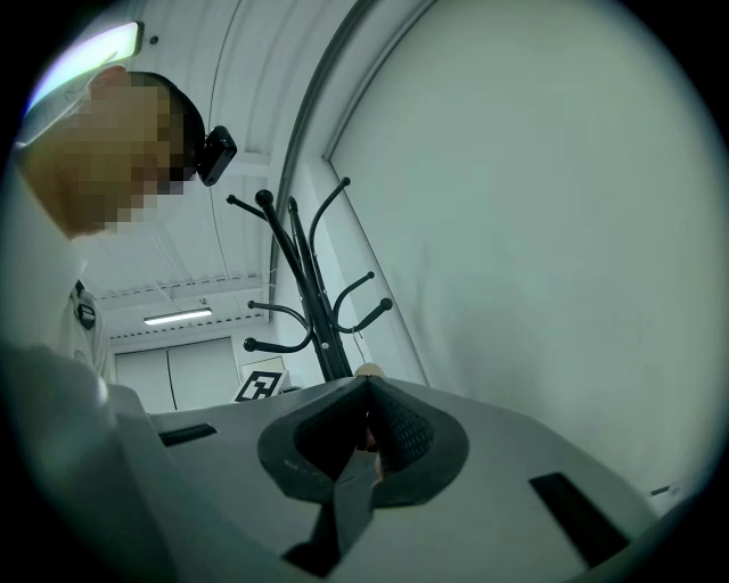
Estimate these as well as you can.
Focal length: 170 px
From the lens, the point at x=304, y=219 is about 95.9 cm away.
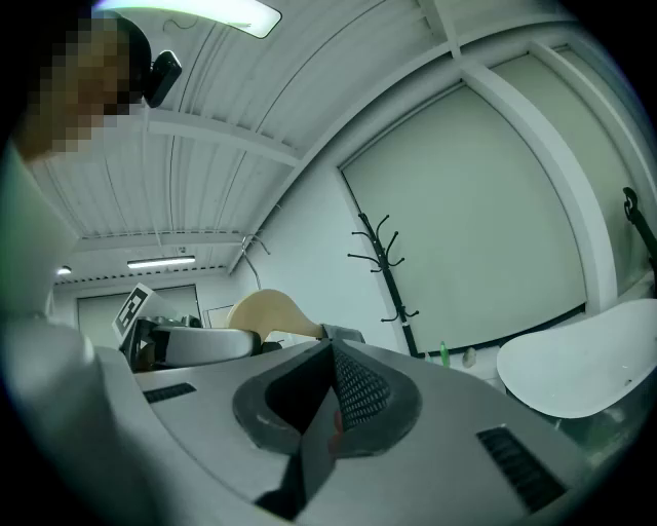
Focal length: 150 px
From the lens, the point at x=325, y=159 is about 147.4 cm away.
